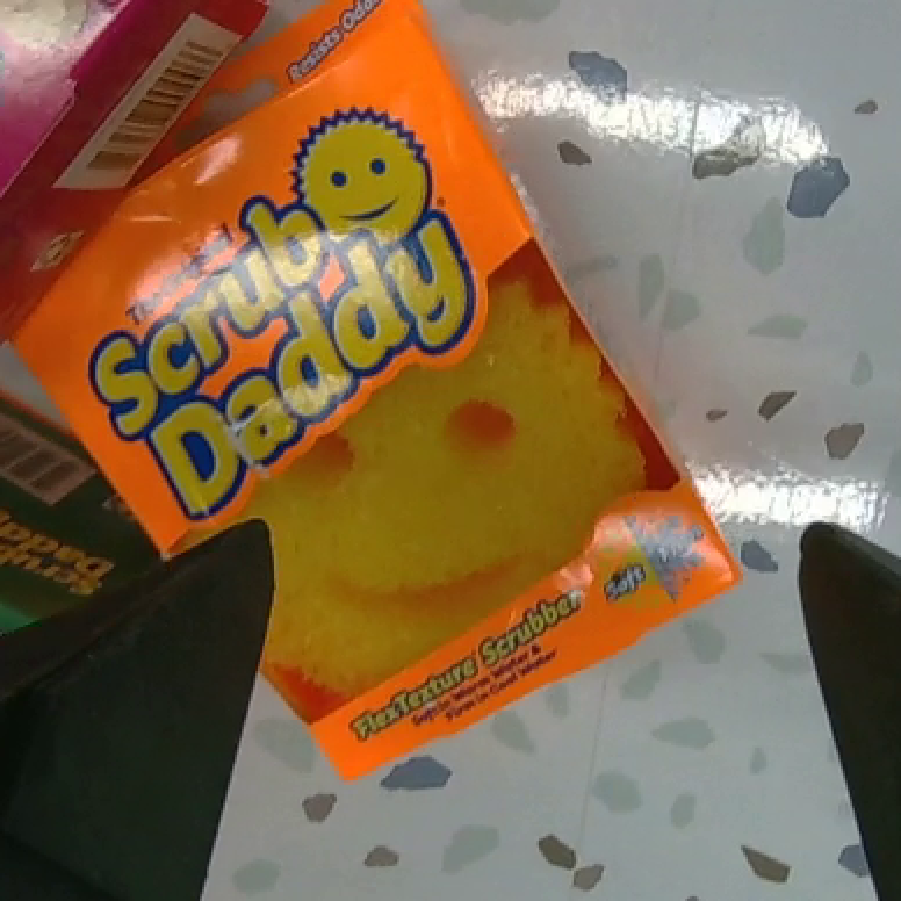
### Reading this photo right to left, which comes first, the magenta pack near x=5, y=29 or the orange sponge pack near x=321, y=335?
the orange sponge pack

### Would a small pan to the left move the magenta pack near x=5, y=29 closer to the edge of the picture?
no

